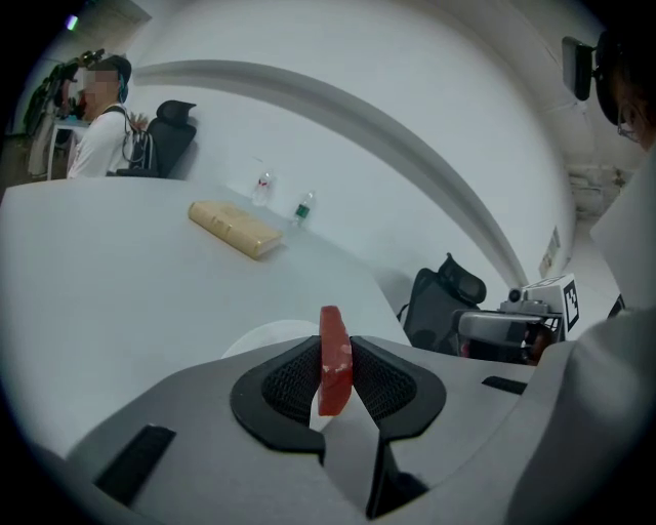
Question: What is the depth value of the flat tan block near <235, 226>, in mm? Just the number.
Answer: 306

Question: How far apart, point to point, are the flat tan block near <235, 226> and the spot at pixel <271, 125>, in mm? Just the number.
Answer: 795

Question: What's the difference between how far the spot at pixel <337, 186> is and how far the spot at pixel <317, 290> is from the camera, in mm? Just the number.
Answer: 445

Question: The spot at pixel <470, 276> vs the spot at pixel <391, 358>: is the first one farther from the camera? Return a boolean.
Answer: True

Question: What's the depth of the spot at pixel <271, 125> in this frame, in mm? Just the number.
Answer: 674

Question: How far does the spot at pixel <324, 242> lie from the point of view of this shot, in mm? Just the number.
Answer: 809

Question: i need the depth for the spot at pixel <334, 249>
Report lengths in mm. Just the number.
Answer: 794

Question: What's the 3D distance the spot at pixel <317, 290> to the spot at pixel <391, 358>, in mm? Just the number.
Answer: 283

